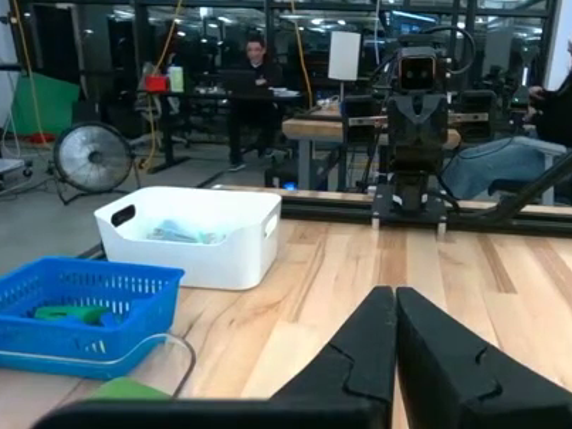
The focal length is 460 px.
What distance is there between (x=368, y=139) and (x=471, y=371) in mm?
546

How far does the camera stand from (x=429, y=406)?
7.2 cm

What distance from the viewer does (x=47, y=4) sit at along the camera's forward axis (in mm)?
4923

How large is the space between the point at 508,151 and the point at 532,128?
18.8 cm

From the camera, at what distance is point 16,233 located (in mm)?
3207

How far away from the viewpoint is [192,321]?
0.48 meters

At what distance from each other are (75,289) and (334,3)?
14.452 feet

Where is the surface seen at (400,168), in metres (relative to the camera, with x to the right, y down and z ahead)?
(0.185, -0.074, 0.721)

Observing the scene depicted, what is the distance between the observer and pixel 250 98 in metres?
3.87

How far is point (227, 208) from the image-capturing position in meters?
0.65

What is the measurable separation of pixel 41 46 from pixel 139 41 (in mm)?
1092

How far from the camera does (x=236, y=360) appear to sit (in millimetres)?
413

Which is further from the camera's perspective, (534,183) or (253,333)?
(534,183)

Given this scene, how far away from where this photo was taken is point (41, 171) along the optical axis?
4.57 meters

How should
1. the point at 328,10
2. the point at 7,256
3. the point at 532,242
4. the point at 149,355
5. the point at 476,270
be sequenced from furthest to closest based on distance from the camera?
the point at 328,10, the point at 7,256, the point at 532,242, the point at 476,270, the point at 149,355

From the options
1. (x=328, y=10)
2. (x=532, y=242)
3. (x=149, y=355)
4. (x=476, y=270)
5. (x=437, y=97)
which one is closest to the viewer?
(x=149, y=355)

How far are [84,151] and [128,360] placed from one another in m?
3.75

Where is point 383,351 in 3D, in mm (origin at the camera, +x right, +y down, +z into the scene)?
(15, 21, 70)

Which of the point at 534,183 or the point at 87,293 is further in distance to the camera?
the point at 534,183

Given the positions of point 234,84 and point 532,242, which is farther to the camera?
point 234,84

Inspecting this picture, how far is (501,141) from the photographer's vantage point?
193.8 cm

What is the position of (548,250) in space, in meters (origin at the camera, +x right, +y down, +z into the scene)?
(0.391, 0.054, 0.633)

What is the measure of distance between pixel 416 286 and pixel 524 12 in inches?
160.56
